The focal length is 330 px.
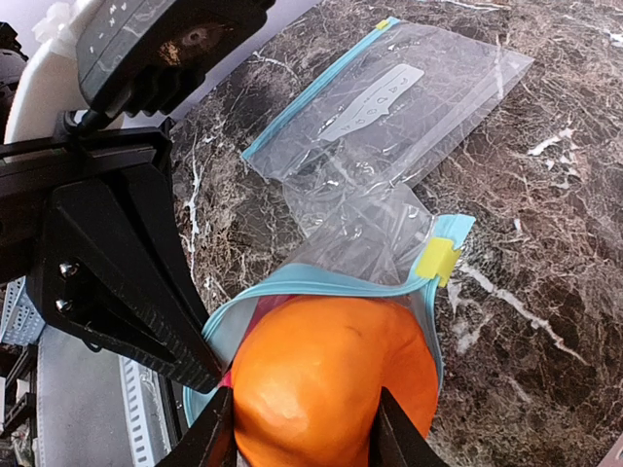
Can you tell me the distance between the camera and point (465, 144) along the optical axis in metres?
0.21

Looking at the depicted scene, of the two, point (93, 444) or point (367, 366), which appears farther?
point (93, 444)

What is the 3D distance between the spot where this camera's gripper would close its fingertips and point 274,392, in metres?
0.03

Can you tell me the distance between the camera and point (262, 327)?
89mm

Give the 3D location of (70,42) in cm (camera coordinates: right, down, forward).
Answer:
(-6.5, -5.4, 6.7)

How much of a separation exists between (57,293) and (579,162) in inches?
10.75

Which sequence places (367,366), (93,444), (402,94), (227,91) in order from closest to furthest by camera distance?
(367,366) → (402,94) → (93,444) → (227,91)

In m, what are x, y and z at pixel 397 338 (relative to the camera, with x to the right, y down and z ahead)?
(0.029, 0.031, 0.094)

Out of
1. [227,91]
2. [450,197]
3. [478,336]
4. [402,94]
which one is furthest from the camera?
[227,91]

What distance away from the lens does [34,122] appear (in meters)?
0.08

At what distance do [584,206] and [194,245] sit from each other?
331mm

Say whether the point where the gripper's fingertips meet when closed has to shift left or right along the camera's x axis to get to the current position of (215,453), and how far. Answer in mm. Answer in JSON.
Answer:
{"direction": "left", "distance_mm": 21}

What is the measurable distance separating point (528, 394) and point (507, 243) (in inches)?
3.34

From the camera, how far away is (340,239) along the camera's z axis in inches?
9.07

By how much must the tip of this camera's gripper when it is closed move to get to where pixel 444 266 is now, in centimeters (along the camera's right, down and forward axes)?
(4.5, -4.2, 0.6)

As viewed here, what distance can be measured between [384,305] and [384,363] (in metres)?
0.02

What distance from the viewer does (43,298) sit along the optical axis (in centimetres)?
9.6

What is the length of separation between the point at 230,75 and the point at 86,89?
45.9 cm

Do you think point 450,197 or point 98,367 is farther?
point 98,367

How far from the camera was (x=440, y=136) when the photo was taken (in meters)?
0.22

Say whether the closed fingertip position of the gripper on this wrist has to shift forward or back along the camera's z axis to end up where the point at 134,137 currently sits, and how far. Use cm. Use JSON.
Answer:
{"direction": "forward", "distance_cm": 3.3}

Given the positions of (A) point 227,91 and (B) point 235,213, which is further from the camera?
(A) point 227,91

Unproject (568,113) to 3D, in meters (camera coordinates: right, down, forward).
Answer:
(0.183, -0.083, 0.168)

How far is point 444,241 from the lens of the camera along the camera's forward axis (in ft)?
0.33

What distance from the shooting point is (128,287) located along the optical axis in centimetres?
8.8

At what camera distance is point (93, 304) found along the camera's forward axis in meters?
0.11

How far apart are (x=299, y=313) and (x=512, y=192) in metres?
0.16
